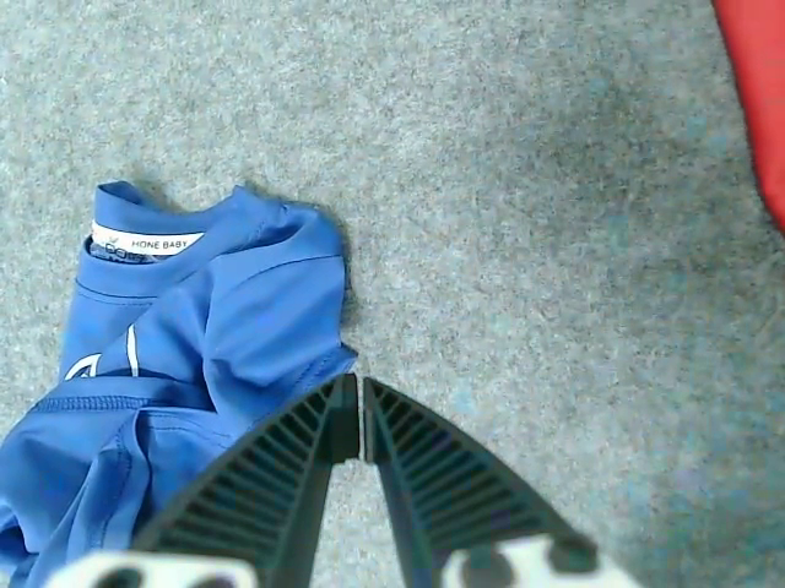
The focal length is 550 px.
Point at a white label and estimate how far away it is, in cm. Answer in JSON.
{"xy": [140, 244], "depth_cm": 28.9}
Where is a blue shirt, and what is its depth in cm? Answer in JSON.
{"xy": [189, 343], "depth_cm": 28.3}
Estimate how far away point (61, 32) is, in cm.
32.4
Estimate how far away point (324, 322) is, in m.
0.27
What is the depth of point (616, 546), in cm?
25.1
